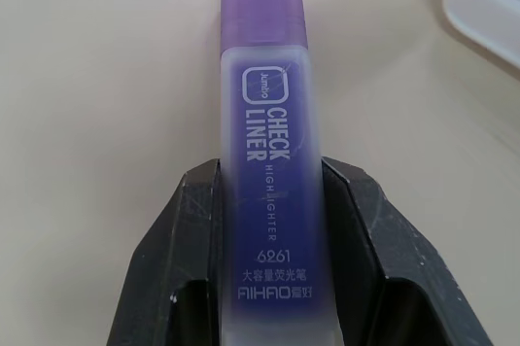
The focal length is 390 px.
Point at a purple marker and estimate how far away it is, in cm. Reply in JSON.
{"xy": [280, 304], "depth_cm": 7.5}
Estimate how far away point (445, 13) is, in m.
0.125
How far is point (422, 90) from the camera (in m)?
0.117
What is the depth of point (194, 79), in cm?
12.2
